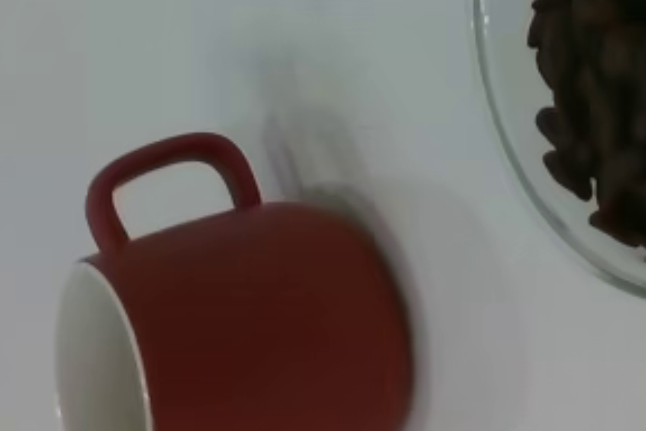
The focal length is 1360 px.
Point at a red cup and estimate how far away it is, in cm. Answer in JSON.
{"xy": [236, 364], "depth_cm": 37.8}
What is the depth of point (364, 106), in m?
0.431
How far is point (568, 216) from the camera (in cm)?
23.9
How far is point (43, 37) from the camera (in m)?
0.685
